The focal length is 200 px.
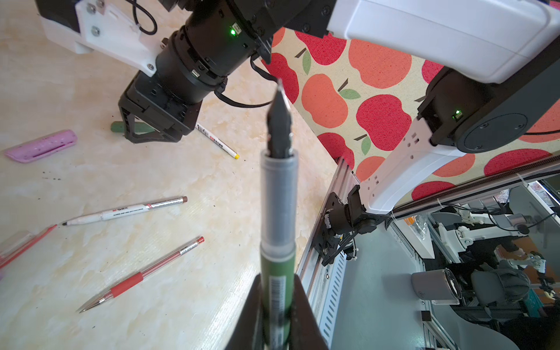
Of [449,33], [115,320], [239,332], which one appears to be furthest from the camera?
[115,320]

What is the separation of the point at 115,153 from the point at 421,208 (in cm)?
86.8

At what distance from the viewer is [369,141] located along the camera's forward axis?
0.69 meters

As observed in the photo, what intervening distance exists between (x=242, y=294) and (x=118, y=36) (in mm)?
338

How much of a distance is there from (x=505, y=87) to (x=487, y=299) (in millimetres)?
3023

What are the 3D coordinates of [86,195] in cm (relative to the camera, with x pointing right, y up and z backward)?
(-23.0, -2.8, -23.8)

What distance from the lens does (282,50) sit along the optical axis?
68.1 centimetres

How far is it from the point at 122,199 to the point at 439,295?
885 millimetres

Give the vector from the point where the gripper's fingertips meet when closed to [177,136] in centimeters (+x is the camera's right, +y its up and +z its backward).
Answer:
(-11.5, 8.8, -13.8)

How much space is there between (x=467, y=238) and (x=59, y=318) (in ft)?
4.98

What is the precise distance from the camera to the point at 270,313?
0.07 meters

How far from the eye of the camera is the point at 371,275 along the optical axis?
556mm

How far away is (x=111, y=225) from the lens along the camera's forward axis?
0.24 metres

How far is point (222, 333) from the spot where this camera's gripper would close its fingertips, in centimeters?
24.7

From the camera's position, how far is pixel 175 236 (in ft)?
0.93

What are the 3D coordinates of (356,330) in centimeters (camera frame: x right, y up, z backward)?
(18.0, -33.1, -43.5)

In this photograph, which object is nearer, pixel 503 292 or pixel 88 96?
pixel 88 96

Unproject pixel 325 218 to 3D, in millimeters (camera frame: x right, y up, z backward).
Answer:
(128, -113, -506)

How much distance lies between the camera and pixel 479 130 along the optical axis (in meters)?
0.22

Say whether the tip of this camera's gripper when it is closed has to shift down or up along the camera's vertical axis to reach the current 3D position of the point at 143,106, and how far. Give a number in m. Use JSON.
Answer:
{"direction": "up", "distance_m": 0.111}

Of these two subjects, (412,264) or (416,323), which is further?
(412,264)

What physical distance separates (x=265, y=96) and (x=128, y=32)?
420 mm

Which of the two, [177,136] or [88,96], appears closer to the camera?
[177,136]

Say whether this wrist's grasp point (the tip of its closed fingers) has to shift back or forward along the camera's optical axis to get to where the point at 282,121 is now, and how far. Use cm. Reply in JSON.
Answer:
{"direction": "back", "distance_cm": 4.8}

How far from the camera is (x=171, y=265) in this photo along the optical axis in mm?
264

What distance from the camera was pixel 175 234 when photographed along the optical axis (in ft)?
0.93

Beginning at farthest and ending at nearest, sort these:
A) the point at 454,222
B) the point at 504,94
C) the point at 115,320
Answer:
the point at 454,222
the point at 115,320
the point at 504,94
